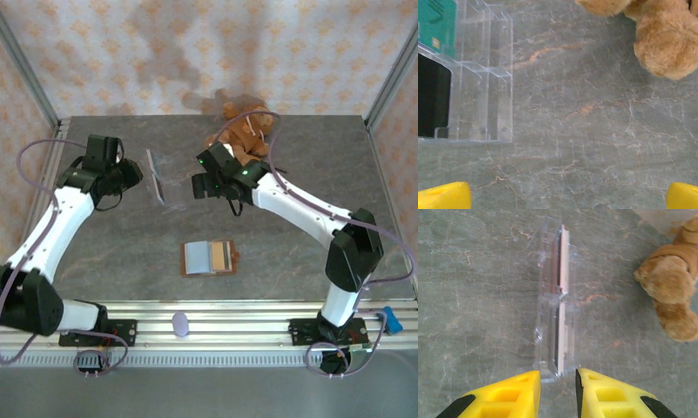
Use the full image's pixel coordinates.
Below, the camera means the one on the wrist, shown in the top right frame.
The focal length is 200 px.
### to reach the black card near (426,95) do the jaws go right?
no

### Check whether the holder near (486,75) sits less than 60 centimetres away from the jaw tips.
yes

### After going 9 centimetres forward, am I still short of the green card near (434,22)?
yes

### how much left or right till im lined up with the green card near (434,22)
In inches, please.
left by 6.2 inches

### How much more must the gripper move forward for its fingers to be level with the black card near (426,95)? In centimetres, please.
12.9 centimetres

